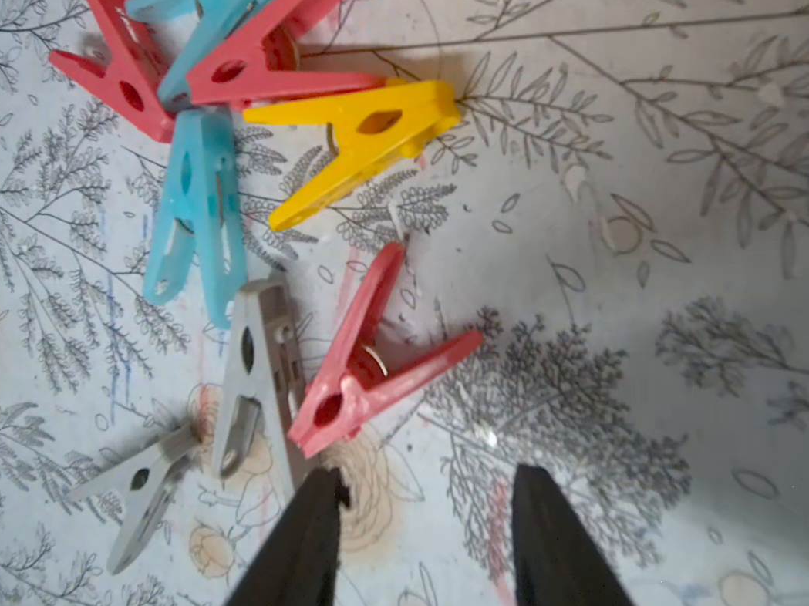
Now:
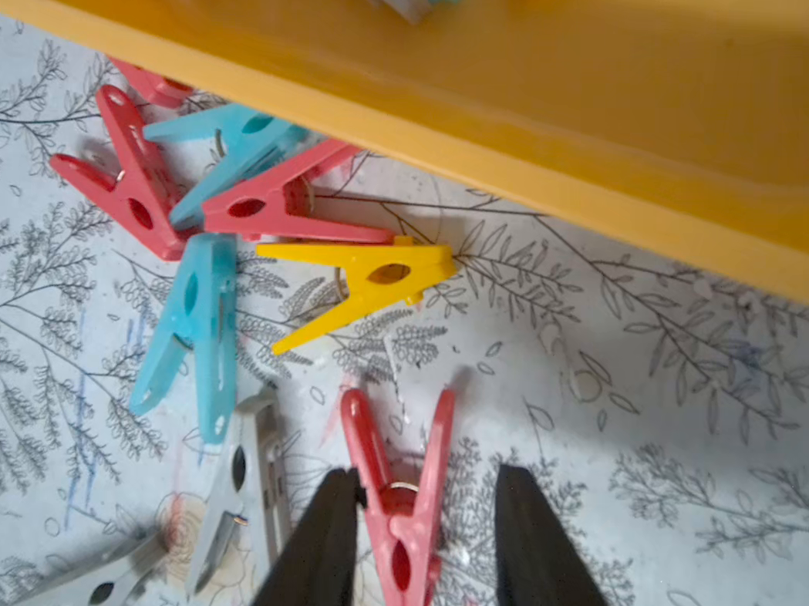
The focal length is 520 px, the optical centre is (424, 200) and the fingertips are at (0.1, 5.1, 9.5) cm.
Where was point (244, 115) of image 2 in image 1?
out of view
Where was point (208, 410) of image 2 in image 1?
[214, 293]
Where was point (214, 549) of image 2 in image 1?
[237, 436]
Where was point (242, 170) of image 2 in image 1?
[222, 31]
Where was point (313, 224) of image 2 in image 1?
[297, 78]
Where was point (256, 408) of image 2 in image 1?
[260, 288]
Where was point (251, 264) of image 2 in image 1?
[248, 142]
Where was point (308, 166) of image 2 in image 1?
[287, 12]
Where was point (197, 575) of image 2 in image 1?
[222, 460]
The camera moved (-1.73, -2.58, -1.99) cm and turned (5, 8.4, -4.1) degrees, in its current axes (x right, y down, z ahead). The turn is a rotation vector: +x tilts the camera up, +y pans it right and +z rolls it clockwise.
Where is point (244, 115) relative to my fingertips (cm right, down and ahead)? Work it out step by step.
Same point in image 1: out of view, so can't triangulate
Estimated depth ≈ 14.9 cm
Right of the camera = (x − centre x) × depth / focal length = (244 − 424) × 14.9 / 520 = -5.2 cm
Down from the camera = (y − centre y) × depth / focal length = (115 − 200) × 14.9 / 520 = -2.4 cm
Offset = (right, down, depth) − fingertips = (-5.2, -2.4, 14.9) − (0.1, 5.1, 9.5) = (-5.3, -7.5, 5.4) cm
Would closing now pinch that exact spot? no
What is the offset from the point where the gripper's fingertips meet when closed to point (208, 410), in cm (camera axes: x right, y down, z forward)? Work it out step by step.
Same point in image 1: (214, 293)
Lens distortion: small
Without the rotation = (214, 293) rotated by (-5, -8.4, 4.1) degrees = (105, 330)
Disparity in x = 105 − 208 = -103 px
Pixels from centre = 105 − 424 = -319 px
Depth = (focal length × move right − pixels from centre × move ahead) / disparity = (520 × (-1.73) − (-319) × (-1.99)) / (-103) = (-899.6 − 634.81) / (-103) = -1534.41 / (-103) = 14.9 cm
Right of the camera ≈ -6.2 cm
Down from the camera ≈ 5.7 cm
Offset = (right, down, depth) − fingertips = (-6.2, 5.7, 14.9) − (0.1, 5.1, 9.5) = (-6.3, 0.6, 5.4) cm
Would closing now pinch that exact spot? no
